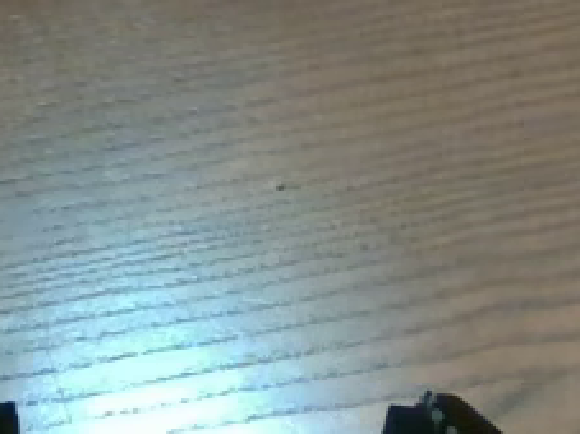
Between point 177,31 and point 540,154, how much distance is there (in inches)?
4.37

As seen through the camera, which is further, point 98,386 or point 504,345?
point 504,345

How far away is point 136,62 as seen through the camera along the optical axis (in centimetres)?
20.3

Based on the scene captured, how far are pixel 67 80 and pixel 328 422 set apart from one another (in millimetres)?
122

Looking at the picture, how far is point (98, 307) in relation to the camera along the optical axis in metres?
0.216

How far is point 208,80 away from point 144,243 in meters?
0.046

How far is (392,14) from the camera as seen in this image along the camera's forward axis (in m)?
0.221

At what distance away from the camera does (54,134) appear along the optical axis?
20.1cm

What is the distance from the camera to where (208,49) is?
0.682 feet

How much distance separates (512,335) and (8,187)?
0.499ft

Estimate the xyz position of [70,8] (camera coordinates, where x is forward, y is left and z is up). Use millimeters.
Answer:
(195, 54, 51)

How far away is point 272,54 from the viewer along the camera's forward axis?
0.701 ft

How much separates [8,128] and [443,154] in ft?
0.386

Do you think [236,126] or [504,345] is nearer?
[236,126]

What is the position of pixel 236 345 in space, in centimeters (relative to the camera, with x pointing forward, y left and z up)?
(23.1, 1.5, -3.5)

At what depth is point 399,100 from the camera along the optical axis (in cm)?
22.8

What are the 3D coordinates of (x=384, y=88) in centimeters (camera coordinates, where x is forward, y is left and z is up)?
(22.6, -2.5, 3.5)

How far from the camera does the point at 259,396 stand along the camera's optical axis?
9.31 inches

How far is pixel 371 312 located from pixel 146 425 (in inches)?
2.75

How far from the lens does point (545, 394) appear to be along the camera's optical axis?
0.267 meters
